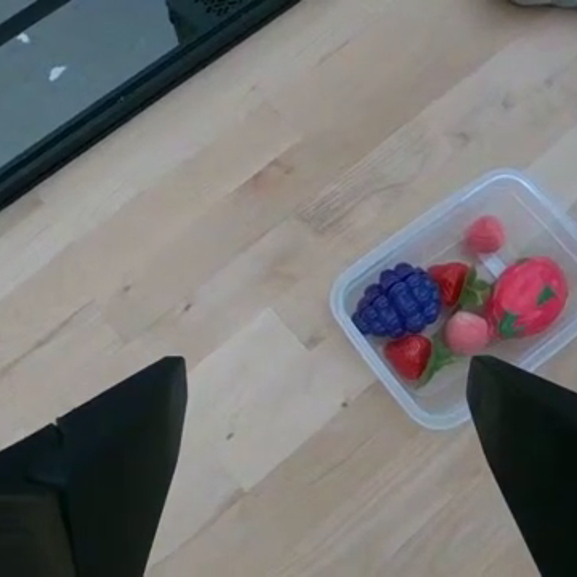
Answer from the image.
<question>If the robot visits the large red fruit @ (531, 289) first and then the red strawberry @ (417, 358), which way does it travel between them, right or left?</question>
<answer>left</answer>
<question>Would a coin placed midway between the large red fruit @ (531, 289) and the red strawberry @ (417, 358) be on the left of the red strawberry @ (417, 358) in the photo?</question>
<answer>no</answer>
